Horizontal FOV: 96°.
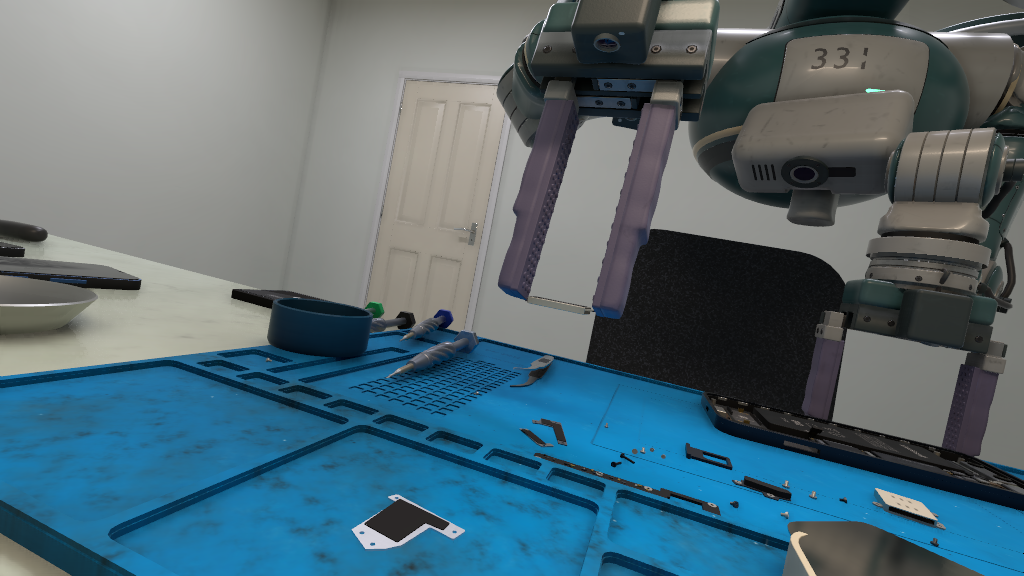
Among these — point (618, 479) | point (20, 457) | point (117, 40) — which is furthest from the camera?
point (117, 40)

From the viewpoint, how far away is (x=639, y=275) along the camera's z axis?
34.63 inches

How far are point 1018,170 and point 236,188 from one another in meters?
3.485

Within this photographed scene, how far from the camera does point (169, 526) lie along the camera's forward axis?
9.1 centimetres

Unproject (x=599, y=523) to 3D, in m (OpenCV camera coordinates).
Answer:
(0.023, 0.061, 0.120)

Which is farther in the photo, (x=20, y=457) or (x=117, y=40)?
(x=117, y=40)

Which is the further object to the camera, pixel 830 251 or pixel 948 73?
pixel 830 251

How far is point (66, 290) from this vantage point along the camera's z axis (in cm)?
23.8

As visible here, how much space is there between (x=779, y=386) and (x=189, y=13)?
3.293m

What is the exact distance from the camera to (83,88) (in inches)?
85.07

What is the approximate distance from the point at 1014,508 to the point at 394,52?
12.110 ft

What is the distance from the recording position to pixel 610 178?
2782 millimetres

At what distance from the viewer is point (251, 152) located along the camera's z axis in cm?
305.4

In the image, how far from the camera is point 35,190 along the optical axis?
81.50 inches

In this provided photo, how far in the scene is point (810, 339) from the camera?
32.02 inches

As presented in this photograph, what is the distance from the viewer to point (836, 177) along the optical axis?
434 millimetres

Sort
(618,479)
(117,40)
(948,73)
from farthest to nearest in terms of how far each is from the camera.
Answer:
(117,40), (948,73), (618,479)

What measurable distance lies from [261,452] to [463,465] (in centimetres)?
5.8

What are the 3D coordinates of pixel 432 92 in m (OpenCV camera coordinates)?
(-0.548, -1.347, 3.169)

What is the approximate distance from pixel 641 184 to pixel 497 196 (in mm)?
2858

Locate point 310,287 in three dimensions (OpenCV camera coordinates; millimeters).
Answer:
(-1508, -4, 3442)

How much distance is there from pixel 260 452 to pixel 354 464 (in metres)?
0.026

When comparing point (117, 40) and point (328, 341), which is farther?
point (117, 40)
